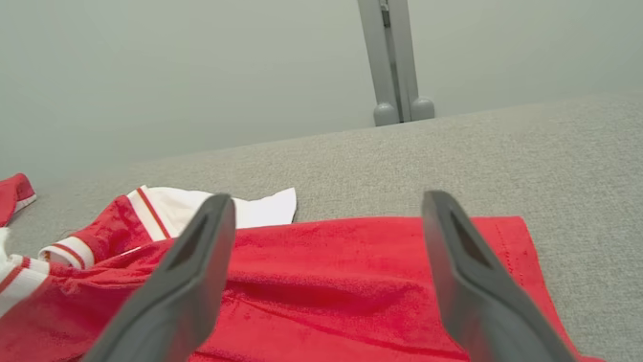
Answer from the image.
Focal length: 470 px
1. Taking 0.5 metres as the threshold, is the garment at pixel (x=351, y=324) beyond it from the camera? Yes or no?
no
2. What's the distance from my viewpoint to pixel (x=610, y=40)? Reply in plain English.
The distance between the lens and pixel (x=610, y=40) is 0.747 metres.
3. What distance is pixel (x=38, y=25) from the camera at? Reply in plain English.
The estimated depth of pixel (x=38, y=25) from the camera is 0.874 metres.
